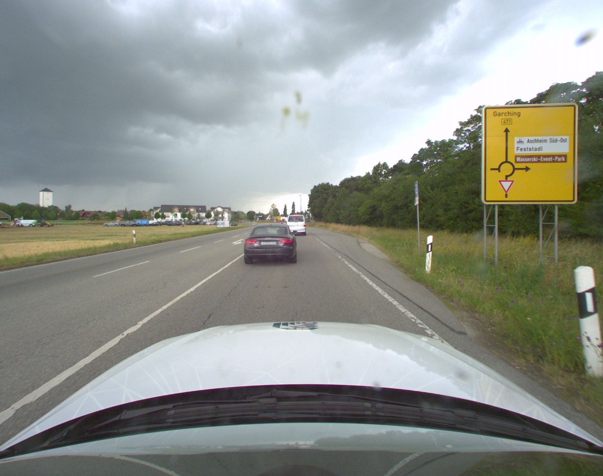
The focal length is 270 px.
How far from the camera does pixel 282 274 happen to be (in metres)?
7.83

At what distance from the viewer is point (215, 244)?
17794mm

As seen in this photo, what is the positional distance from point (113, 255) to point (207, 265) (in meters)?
7.18

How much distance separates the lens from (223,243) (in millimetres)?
18653

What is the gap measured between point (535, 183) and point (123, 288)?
11.5 meters

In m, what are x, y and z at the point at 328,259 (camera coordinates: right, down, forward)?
(1.00, 0.78, 10.41)

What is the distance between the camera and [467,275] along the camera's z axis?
282 inches

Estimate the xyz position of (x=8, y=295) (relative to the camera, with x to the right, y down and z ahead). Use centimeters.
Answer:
(-647, 124, 588)

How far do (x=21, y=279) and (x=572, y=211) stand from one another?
68.5 feet

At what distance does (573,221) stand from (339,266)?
37.2 ft

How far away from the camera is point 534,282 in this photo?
6696 millimetres

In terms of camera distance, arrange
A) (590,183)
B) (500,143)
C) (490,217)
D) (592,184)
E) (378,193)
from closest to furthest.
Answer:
1. (500,143)
2. (590,183)
3. (592,184)
4. (490,217)
5. (378,193)

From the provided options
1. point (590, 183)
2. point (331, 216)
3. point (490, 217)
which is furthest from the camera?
point (331, 216)

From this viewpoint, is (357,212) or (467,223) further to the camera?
(357,212)

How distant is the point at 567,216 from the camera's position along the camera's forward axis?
49.3 ft

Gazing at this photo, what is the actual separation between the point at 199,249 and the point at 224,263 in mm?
5638

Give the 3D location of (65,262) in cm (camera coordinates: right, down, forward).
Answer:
(-974, 97, 1098)

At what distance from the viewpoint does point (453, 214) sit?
19.3m

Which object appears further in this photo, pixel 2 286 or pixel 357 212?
pixel 357 212

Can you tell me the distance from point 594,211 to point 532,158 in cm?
689

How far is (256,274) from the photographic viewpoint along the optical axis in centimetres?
762

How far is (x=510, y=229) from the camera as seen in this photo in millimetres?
15371
